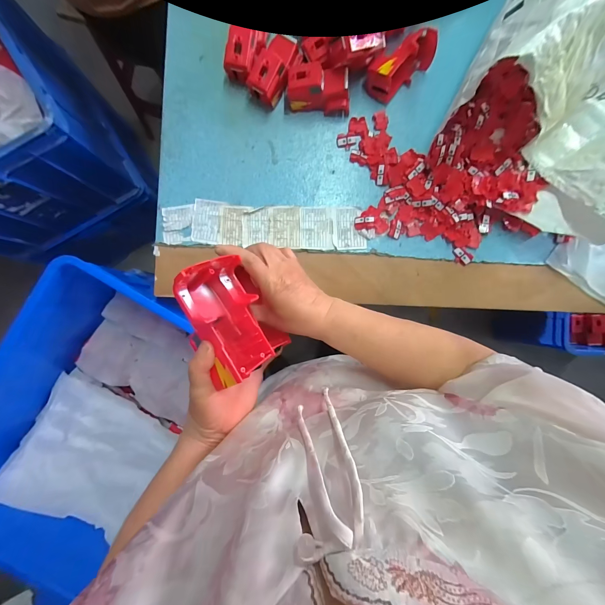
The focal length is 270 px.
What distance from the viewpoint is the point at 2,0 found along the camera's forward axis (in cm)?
66.7

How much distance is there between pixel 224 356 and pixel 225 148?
1.552ft

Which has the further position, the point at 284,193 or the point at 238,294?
the point at 284,193

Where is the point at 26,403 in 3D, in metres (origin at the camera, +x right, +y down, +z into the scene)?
(-0.647, 0.236, 0.642)

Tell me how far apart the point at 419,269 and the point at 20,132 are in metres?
0.896

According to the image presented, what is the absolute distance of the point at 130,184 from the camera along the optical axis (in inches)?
34.55

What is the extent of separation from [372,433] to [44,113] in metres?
0.863

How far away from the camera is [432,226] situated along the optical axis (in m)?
0.542

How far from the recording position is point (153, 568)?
0.541ft

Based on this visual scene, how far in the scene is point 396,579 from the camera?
12.4 centimetres

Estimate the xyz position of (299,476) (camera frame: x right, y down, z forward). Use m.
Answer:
(-0.002, 0.124, 0.194)

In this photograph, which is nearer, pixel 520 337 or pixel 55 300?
pixel 55 300

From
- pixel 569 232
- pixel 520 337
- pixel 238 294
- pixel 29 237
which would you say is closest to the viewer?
pixel 238 294

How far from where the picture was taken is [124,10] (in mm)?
666

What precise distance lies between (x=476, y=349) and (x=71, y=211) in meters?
1.082

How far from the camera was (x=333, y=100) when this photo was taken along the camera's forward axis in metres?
0.527

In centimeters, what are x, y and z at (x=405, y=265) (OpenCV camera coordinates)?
(20.9, -7.5, 55.4)

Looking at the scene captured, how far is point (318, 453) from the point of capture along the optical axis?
208 millimetres

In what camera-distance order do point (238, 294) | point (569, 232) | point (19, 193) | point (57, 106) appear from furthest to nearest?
point (19, 193) → point (57, 106) → point (569, 232) → point (238, 294)

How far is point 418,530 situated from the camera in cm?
14.0

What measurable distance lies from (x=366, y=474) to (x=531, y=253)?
609 millimetres

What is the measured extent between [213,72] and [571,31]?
0.574m
